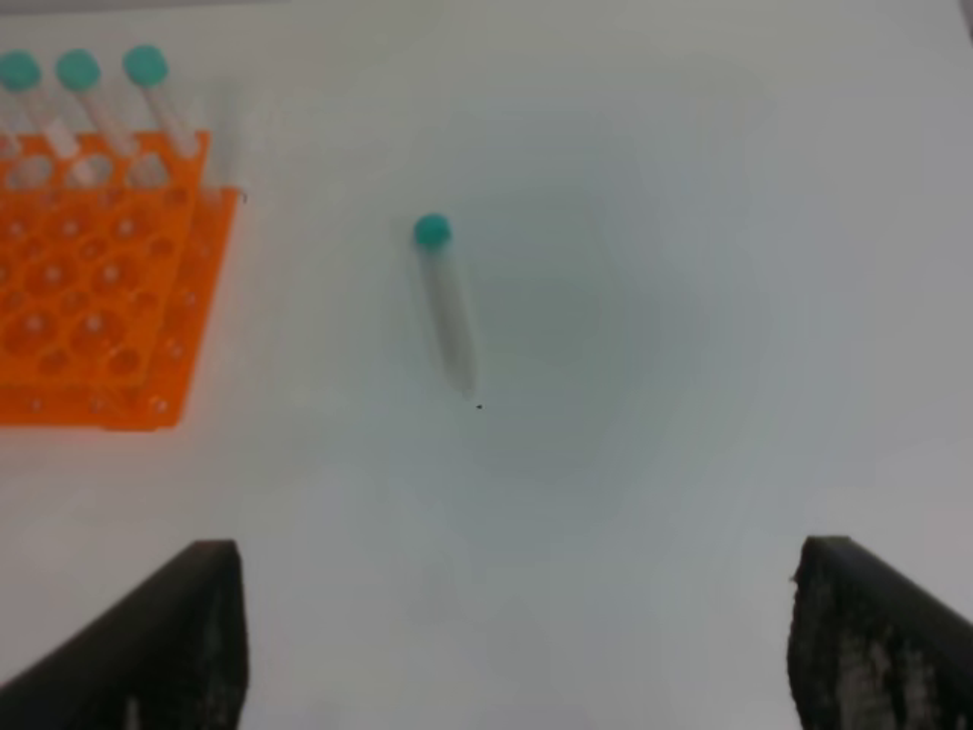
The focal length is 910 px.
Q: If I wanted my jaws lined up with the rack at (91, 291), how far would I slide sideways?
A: Left: 20.1cm
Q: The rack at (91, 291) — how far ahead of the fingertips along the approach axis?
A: 34.9cm
